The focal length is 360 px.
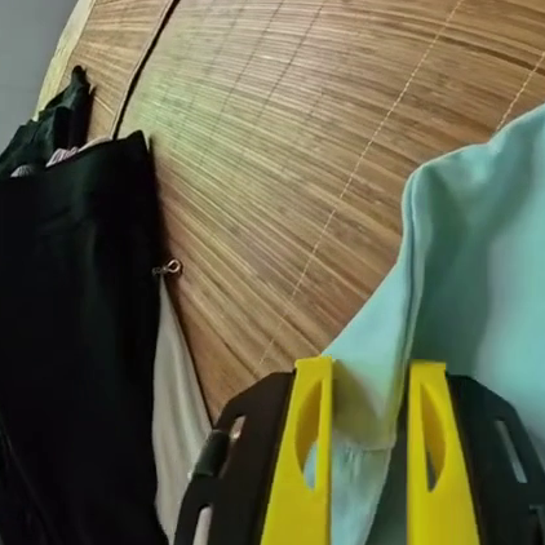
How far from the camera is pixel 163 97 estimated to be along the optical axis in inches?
18.81

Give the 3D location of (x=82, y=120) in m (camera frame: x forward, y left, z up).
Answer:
(0.700, 0.398, 0.324)

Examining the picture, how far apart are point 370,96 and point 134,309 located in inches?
12.74

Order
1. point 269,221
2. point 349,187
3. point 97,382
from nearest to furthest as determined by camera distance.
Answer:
point 349,187, point 269,221, point 97,382

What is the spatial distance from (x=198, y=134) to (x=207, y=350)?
0.774ft

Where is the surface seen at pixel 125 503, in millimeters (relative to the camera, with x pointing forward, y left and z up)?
(389, 204, -271)

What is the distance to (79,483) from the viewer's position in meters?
0.395

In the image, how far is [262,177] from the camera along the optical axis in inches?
12.97

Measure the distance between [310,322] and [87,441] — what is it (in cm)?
33.2

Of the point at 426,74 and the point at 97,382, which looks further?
the point at 97,382

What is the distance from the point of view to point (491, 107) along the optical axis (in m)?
0.193

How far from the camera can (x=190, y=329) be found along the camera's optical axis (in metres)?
0.411

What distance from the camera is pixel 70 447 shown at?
1.320ft

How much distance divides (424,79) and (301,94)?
10.9 centimetres

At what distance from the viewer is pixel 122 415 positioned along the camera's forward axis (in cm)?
40.0

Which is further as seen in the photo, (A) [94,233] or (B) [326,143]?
(A) [94,233]

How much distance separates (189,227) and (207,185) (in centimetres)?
5.3

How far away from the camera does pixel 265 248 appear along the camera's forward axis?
32.5cm

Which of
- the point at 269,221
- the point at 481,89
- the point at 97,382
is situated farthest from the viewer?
the point at 97,382

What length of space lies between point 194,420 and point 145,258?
193mm

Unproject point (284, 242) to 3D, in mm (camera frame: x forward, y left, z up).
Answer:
(308, -10, 25)

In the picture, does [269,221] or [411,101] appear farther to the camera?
[269,221]

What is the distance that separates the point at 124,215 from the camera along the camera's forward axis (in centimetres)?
44.4
